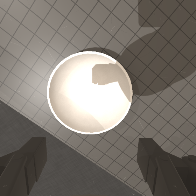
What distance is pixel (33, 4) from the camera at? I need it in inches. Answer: 8.3 in
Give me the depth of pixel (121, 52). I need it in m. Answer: 0.229 m
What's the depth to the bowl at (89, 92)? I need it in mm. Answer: 240 mm
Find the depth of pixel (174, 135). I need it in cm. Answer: 26.6 cm
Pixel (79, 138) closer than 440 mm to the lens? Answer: yes
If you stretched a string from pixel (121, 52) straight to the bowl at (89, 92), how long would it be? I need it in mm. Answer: 77 mm
